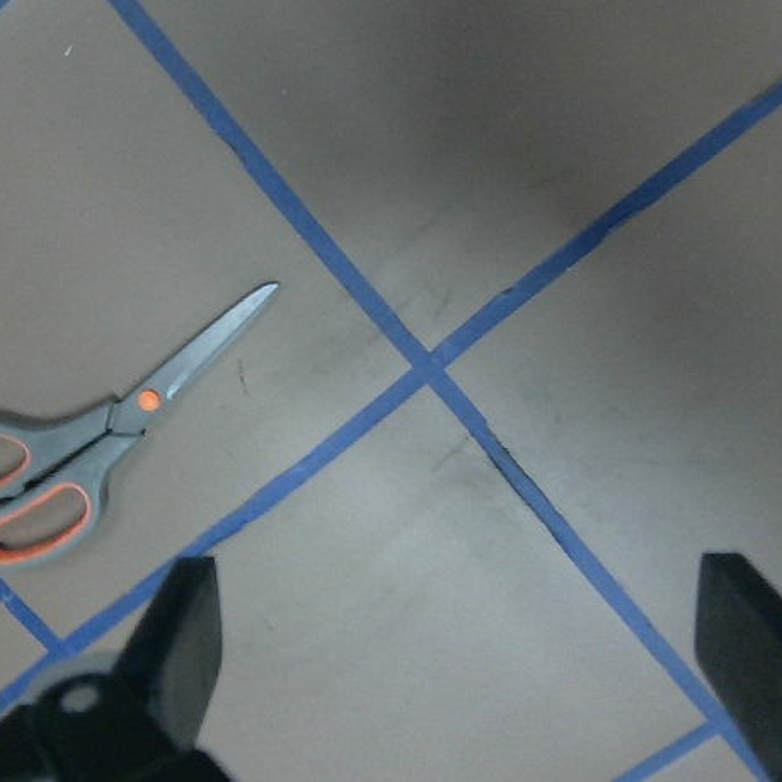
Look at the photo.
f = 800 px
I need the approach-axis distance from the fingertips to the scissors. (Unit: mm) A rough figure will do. About 216 millimeters
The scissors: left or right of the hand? Left
